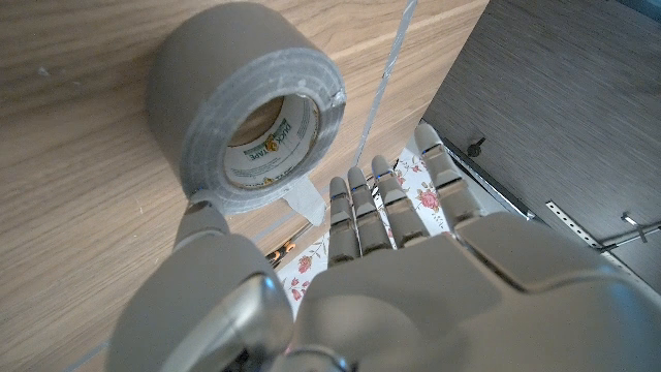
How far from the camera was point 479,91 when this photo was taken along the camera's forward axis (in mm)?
1452

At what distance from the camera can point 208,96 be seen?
0.103m

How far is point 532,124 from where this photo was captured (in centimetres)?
134.3

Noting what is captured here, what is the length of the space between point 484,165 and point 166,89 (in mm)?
2030

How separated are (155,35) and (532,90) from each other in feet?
5.667

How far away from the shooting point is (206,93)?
0.339 feet

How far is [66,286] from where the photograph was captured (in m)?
0.187

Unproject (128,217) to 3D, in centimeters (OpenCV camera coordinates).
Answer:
(-15.6, 1.9, 18.2)

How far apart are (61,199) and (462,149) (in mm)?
2055

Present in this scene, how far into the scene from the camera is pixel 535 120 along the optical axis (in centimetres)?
132.2

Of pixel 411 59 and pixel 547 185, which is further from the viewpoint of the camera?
pixel 547 185

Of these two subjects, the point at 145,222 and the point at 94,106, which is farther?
the point at 145,222

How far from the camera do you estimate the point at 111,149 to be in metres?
0.140

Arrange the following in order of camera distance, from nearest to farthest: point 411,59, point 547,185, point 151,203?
point 151,203 → point 411,59 → point 547,185

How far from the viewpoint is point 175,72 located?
0.114 m

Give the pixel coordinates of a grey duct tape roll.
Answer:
(249, 103)

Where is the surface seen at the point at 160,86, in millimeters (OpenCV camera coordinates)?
(-86, -51, 120)

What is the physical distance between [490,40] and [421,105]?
122.5 centimetres
